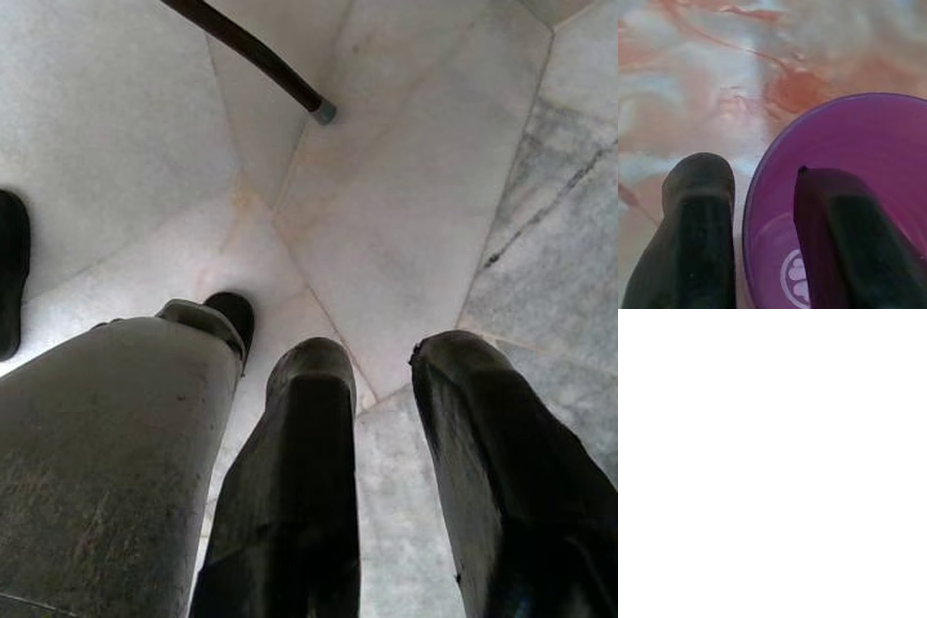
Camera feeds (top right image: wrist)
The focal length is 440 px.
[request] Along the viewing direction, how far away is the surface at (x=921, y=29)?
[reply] 234 millimetres
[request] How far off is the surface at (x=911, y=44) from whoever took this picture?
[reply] 229 millimetres
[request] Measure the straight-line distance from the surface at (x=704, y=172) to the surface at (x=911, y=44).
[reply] 166 millimetres
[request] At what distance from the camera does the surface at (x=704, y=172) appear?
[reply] 102 millimetres
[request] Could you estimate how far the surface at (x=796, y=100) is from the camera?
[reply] 206 millimetres
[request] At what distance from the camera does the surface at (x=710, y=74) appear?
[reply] 204 millimetres
